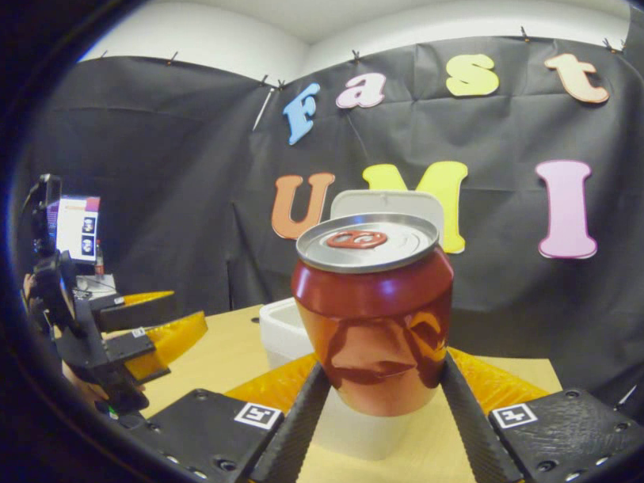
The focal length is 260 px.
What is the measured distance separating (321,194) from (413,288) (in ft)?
2.915

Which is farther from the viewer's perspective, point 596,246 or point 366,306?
point 596,246

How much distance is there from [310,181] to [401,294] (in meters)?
0.948

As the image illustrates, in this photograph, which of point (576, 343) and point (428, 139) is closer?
point (576, 343)

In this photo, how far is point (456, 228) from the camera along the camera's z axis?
0.616 m

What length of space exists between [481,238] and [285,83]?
1.472 m

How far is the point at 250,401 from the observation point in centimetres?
8.5

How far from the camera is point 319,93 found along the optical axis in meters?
1.011

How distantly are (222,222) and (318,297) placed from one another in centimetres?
120.8

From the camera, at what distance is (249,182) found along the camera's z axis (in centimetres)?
118.3

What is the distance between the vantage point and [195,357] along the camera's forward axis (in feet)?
1.933

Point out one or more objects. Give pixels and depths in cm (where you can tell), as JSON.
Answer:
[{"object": "white garbage bin", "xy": [283, 331], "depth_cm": 26.8}, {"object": "wooden desktop", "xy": [425, 462]}, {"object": "dented red pop can", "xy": [374, 315], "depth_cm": 7.6}]

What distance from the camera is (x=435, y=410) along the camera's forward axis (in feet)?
1.243

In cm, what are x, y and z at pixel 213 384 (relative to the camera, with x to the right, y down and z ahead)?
(-29.4, 37.7, 47.8)

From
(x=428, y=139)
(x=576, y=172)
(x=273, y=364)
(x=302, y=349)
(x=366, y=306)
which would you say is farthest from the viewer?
(x=428, y=139)

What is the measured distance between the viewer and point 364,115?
841 mm

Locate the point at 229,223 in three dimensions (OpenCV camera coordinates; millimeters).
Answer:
(-471, -98, 1207)

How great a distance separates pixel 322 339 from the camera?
0.094 metres
